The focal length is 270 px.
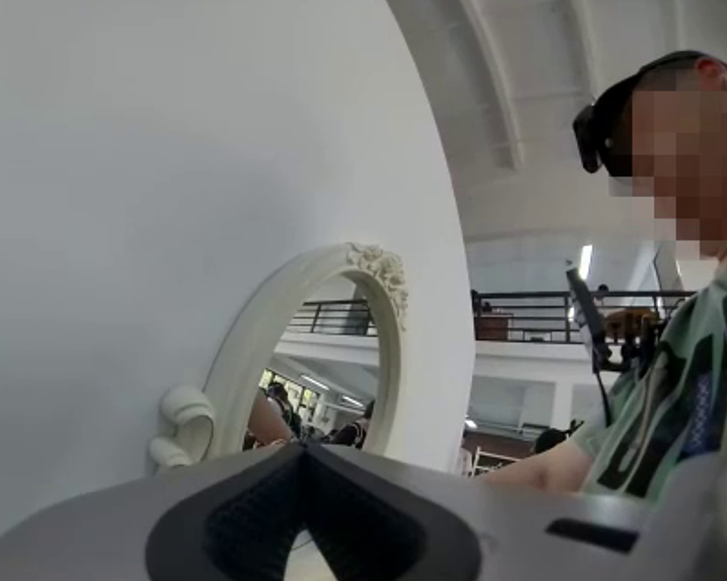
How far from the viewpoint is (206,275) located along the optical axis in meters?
0.297

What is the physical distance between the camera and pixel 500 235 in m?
5.282

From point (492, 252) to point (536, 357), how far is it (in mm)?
2626

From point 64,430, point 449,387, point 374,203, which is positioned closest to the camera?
point 64,430

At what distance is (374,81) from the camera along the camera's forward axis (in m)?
0.784

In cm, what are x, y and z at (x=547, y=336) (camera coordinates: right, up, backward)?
(297.2, -67.7, -415.7)

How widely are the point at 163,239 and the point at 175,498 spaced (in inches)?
11.36

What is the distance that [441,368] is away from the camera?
1.163 metres

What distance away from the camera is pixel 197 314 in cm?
28.4

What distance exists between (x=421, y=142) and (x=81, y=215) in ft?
4.092

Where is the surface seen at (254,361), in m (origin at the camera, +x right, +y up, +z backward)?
(-0.132, -0.088, -0.310)

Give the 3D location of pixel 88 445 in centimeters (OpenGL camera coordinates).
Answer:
(-26.4, -15.4, -16.1)

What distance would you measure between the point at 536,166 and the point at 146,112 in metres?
5.708

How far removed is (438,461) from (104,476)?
137.5 cm

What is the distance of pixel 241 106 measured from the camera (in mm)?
350

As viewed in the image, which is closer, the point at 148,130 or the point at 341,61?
the point at 148,130

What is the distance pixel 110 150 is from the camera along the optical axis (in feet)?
0.652

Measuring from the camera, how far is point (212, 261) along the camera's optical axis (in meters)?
0.305

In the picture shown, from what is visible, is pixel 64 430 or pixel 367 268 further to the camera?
pixel 367 268

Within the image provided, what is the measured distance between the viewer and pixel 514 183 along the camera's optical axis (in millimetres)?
4673

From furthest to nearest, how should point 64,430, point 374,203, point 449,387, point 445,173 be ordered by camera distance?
1. point 445,173
2. point 449,387
3. point 374,203
4. point 64,430

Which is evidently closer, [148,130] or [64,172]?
[64,172]

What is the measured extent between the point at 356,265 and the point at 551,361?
3965mm
